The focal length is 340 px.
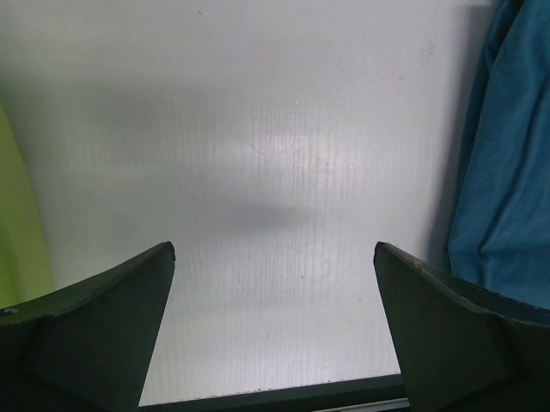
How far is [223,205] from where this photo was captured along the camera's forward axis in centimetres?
19.7

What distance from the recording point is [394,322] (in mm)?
123

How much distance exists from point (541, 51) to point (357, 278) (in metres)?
0.173

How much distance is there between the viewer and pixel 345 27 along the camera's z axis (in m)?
0.190

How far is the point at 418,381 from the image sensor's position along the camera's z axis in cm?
10.2

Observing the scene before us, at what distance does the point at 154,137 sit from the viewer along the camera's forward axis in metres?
0.184

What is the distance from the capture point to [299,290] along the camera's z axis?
0.711ft

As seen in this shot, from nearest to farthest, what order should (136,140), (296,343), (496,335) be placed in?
(496,335), (136,140), (296,343)

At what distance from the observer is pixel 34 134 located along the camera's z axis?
0.568ft

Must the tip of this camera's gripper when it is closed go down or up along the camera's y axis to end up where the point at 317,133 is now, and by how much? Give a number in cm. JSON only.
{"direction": "up", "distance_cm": 6.5}

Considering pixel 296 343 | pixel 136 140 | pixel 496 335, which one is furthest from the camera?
pixel 296 343

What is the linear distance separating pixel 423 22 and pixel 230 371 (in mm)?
249

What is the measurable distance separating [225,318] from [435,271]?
5.63 inches

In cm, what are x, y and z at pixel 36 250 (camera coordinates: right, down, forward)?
(-12.3, 1.9, 17.1)

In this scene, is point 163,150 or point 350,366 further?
point 350,366

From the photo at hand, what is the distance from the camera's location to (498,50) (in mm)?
200

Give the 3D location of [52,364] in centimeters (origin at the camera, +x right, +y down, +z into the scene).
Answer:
(-4.6, 3.1, 6.9)

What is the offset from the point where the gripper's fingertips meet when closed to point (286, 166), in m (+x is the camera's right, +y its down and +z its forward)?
(0.008, -0.045, 0.050)

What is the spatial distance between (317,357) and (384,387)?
62 millimetres

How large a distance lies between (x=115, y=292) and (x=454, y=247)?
202 millimetres

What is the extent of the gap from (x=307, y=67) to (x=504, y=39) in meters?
0.124

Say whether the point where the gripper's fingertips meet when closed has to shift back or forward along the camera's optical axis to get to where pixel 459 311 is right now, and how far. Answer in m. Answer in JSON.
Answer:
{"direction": "back", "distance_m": 0.070}

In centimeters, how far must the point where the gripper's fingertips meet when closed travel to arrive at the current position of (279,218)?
5.7

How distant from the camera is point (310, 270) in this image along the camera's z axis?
21.5 centimetres

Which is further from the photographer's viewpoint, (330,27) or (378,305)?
(378,305)

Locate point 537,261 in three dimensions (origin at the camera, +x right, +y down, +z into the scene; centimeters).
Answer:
(17.8, 3.2, 22.4)

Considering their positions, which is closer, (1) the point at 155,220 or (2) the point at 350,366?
(1) the point at 155,220
